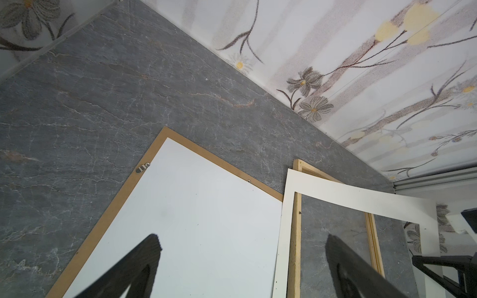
from the fingertips, is the white mat board located at (212, 217) under 43 cm away
(yes/no)
Answer: yes
